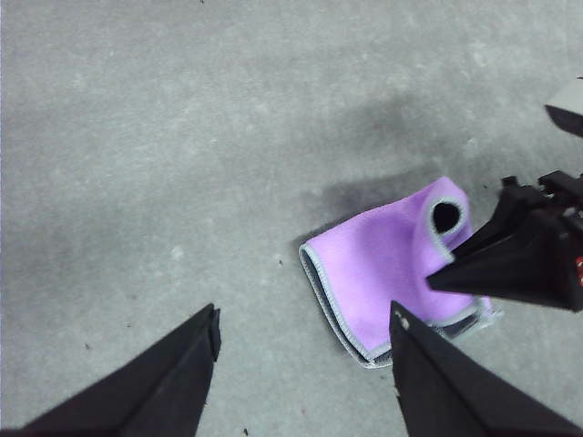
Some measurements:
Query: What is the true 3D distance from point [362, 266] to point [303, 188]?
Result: 8.4 centimeters
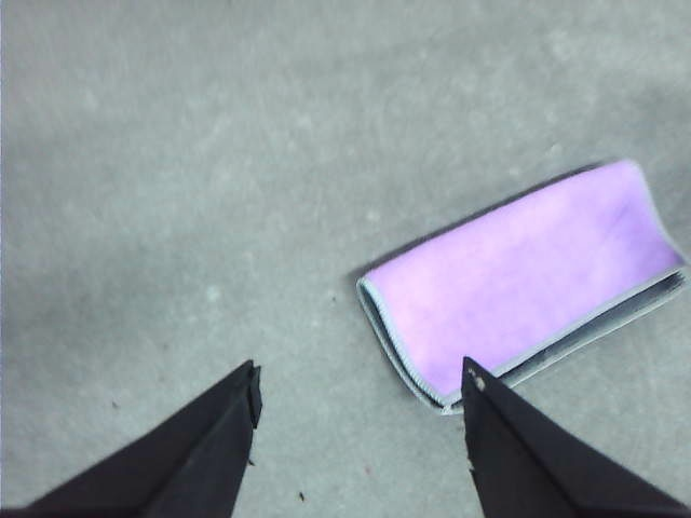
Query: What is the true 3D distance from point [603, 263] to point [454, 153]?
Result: 14.9 centimeters
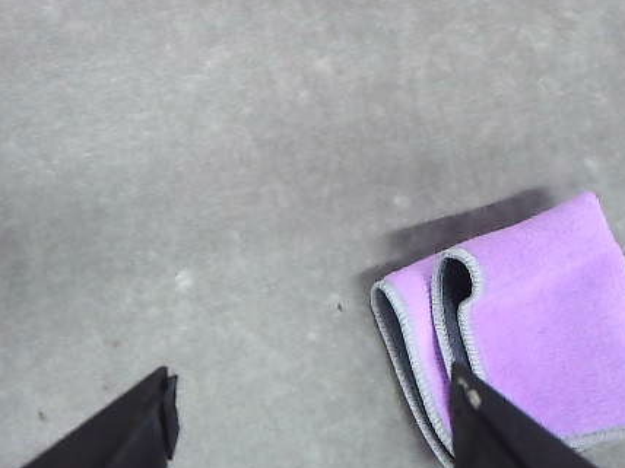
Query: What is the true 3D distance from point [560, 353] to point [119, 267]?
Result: 23.6 centimeters
